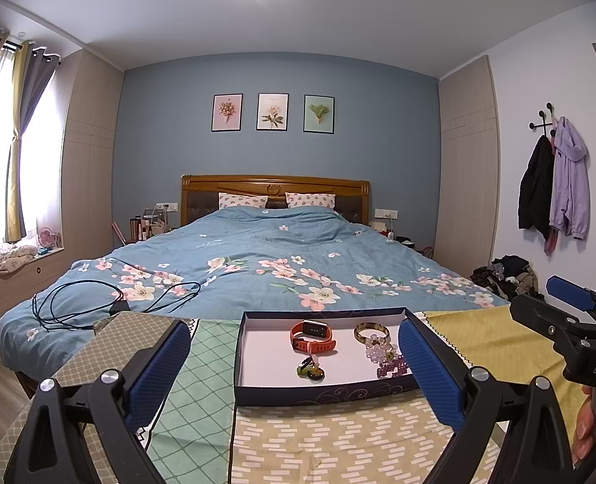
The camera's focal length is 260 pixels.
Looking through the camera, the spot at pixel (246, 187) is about 233.3 centimeters away.
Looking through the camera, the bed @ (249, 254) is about 102.5 centimeters away.
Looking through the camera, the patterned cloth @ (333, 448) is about 19.2 centimeters away.
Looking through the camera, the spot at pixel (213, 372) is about 29.7 centimeters away.
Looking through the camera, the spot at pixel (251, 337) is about 39.2 centimeters away.
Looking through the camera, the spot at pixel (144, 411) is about 5.8 centimeters away.
